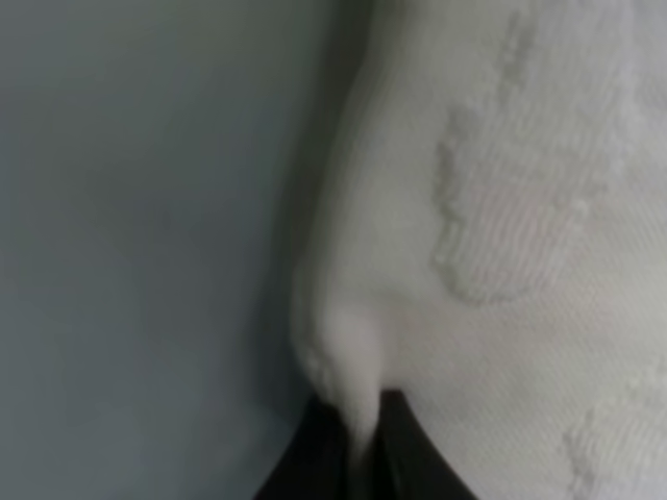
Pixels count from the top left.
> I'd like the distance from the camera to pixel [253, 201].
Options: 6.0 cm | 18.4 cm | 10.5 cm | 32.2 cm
10.5 cm
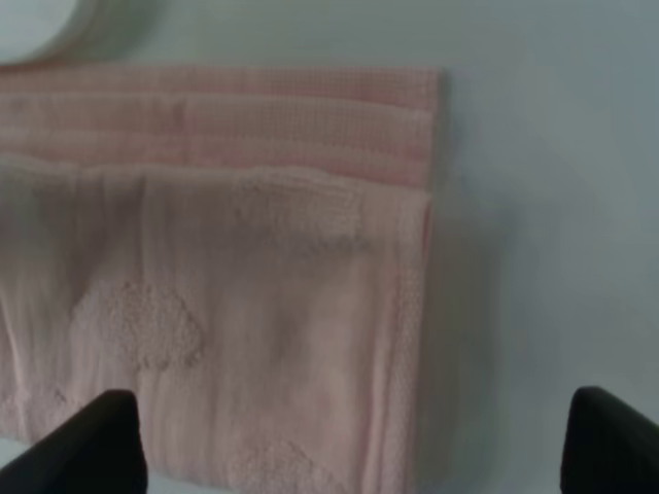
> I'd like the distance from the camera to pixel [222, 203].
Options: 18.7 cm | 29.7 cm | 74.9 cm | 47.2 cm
18.7 cm
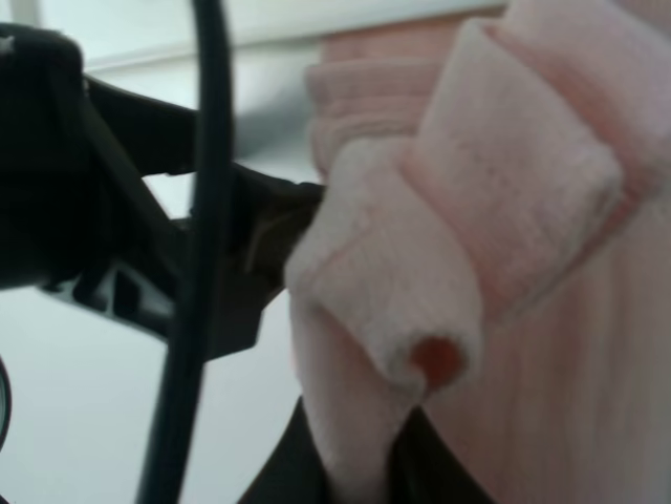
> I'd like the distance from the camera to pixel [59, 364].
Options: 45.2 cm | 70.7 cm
45.2 cm
